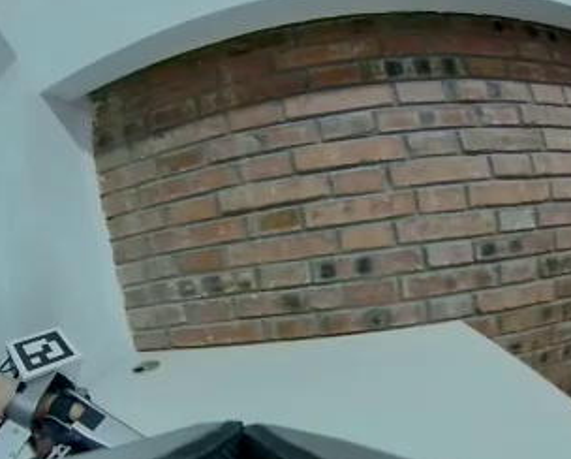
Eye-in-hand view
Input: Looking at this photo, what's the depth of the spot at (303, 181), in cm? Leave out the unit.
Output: 62.0
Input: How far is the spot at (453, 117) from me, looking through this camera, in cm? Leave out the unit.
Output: 61.0
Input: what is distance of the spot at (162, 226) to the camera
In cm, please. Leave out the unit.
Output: 63.1
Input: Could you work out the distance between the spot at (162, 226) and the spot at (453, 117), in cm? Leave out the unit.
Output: 70.9
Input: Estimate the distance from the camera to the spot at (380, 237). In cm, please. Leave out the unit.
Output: 61.2
